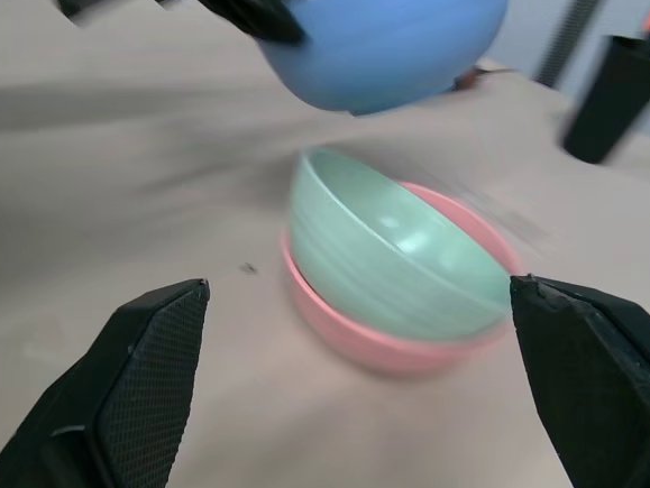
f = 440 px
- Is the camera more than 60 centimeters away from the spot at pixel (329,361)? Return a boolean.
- false
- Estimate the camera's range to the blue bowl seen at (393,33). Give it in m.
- 0.216 meters from the camera.
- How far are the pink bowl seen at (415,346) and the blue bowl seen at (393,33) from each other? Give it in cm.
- Straight line: 15.1 centimeters.
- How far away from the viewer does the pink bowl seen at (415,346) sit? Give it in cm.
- Looks like 20.0 centimeters.
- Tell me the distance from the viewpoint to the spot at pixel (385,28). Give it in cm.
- Estimated at 21.5 centimeters.
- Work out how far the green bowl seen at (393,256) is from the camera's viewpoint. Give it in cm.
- Roughly 18.4 centimeters from the viewpoint.
